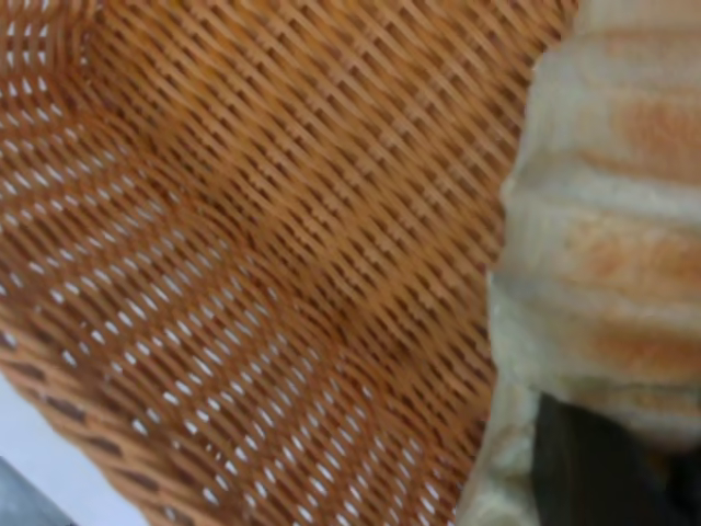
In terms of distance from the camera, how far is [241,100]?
0.22 meters

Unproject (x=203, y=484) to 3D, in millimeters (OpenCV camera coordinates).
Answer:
(-36, 55, 170)

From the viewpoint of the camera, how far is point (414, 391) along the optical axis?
8.76 inches

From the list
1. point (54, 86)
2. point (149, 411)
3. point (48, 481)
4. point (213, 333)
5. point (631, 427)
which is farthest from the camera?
point (48, 481)

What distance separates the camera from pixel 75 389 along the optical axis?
0.17m

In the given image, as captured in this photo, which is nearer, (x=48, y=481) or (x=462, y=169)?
(x=462, y=169)

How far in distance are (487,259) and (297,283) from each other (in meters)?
0.06

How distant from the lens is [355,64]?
20.9 cm

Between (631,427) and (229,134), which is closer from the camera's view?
(631,427)

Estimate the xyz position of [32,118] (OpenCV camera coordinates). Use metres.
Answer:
(-0.098, -0.047, 0.211)

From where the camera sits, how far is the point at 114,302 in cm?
18.9

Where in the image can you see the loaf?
(613, 241)

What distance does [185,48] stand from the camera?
0.731 feet

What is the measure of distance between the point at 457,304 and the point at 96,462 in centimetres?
11.5

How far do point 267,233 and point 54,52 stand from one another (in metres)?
0.09

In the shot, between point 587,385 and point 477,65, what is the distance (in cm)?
11.8

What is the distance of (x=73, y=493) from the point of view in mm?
275

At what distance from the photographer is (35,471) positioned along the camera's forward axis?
0.28 meters
